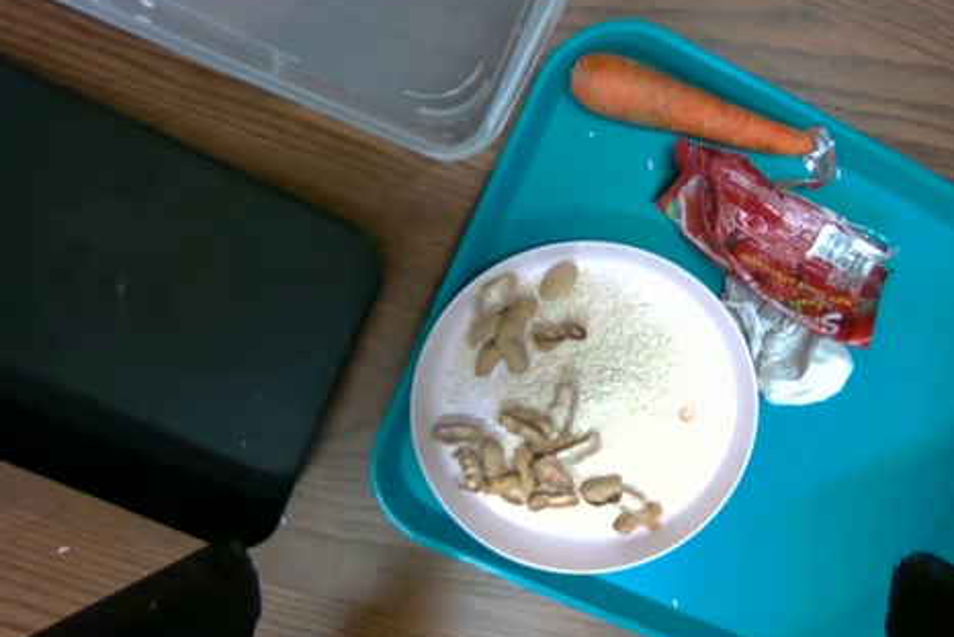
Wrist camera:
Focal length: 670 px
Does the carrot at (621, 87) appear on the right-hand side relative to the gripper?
yes
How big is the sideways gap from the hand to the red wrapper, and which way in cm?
right by 10.8 centimeters
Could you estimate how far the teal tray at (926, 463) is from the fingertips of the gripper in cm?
36.7 centimeters
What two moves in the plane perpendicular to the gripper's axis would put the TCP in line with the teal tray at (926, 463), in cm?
right by 21.0 centimeters, down by 16.6 centimeters
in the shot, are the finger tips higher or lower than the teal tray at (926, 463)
lower
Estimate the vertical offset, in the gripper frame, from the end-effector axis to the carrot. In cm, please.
up by 4.3 centimeters
